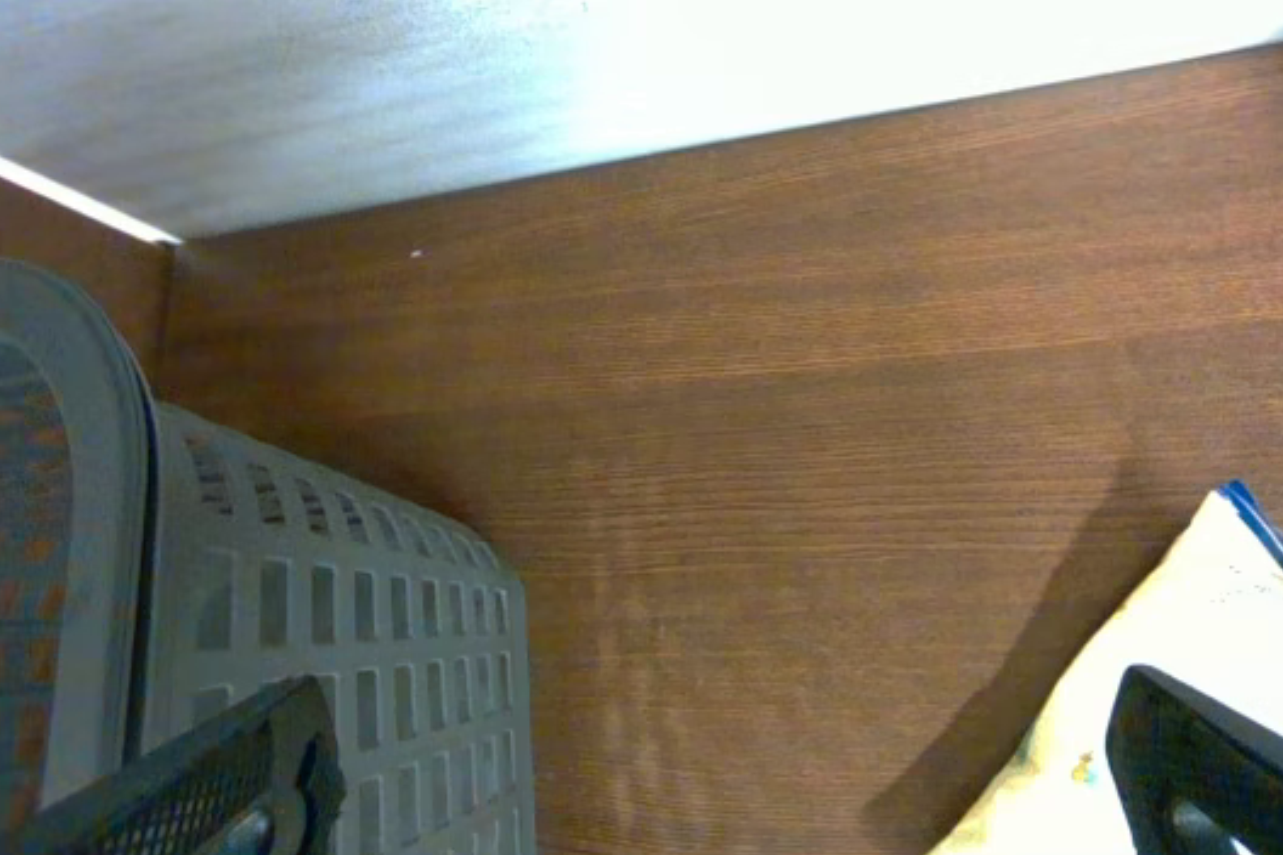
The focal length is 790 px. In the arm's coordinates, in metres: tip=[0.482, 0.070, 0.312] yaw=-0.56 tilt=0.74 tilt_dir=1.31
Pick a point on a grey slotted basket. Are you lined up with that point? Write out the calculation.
Grey slotted basket: pixel (321, 581)
Where the gripper would land, going straight down: (888, 654)
Offset right in the picture ≈ -0.195 m
Offset up in the picture ≈ 0.027 m
Picture right, in the arm's axes = (cos(yaw), sin(yaw)) = (cos(-0.56), sin(-0.56)) = (0.847, -0.531)
Picture up, in the arm's axes = (-sin(yaw), cos(yaw)) = (0.531, 0.847)
Move = offset right · picture right + offset up · picture up = -0.195 · (0.847, -0.531) + 0.027 · (0.531, 0.847) = (-0.151, 0.126) m
Target = tip + move = (0.482, 0.070) + (-0.151, 0.126) = (0.331, 0.196) m
Length of the move = √((-0.151)² + 0.126²) = 0.197 m
Lined up (within 0.02 m)? 0.197 ≥ 0.02, so no
